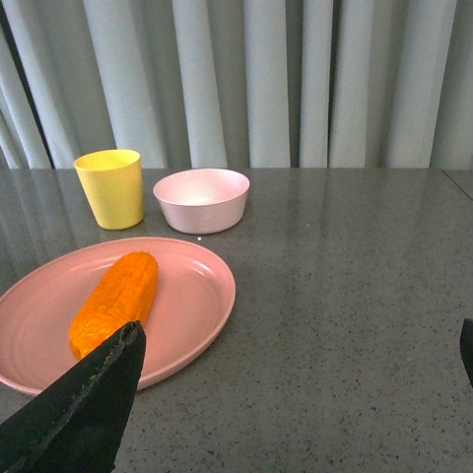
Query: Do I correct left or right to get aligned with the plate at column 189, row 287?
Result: left
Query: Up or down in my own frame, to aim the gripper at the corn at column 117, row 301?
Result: down
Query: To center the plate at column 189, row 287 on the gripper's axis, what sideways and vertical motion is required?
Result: 0.076 m to the left and 0.158 m down
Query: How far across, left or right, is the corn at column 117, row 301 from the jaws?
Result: 0.115 m to the left
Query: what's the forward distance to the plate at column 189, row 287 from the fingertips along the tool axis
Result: around 0.229 m
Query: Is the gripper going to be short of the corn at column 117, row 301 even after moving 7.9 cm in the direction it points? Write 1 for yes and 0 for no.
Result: 1
